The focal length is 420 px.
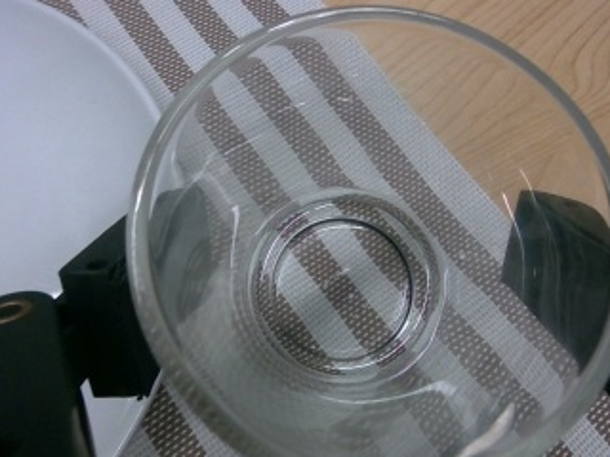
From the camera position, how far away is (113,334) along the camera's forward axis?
2.92 inches

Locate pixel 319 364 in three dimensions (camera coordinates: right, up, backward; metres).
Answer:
(0.005, -0.042, -0.128)

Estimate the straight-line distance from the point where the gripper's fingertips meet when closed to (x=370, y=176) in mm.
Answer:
48

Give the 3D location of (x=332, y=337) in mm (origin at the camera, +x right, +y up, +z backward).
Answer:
(9, -35, -131)

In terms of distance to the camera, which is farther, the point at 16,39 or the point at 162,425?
the point at 16,39

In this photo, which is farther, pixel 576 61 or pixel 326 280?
pixel 576 61

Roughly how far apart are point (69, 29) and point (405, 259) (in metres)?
0.139

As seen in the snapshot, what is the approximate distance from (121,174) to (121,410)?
76 mm

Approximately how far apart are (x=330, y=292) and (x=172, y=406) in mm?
60

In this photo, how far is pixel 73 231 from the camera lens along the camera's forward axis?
0.144 meters

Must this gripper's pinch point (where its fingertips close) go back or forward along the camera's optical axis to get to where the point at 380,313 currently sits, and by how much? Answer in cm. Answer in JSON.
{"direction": "forward", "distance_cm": 2.7}

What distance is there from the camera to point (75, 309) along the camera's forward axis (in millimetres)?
74

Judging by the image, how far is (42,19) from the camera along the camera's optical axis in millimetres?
148

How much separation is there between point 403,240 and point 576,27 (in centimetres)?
12.9

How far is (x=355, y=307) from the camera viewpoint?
13.5 cm

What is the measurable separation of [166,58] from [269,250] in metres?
0.089

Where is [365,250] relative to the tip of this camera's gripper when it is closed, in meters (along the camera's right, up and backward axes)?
(0.009, -0.012, -0.035)

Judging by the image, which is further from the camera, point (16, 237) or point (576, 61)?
point (576, 61)

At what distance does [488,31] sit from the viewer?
172 mm

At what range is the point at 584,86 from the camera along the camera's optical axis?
164mm

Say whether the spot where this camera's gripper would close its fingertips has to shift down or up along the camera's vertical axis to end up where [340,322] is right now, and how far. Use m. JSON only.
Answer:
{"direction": "down", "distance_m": 0.035}

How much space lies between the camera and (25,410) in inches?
2.07

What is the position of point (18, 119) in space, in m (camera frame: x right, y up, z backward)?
(-0.101, 0.039, -0.153)

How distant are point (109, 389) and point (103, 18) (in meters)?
0.154

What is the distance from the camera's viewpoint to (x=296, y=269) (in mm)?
139
